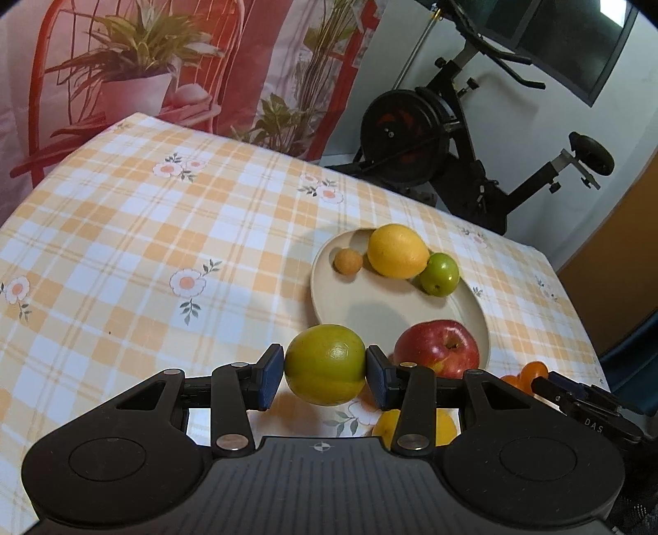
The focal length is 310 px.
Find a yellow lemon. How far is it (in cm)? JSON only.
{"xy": [446, 435], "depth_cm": 16.8}
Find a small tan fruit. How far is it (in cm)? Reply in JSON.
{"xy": [348, 261], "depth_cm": 29.0}
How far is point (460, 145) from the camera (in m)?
1.106
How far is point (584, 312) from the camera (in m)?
0.674
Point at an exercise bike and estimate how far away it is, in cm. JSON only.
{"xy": [407, 129], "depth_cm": 122.2}
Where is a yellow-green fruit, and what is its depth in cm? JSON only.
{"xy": [325, 357], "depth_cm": 14.0}
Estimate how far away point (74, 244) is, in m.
0.218
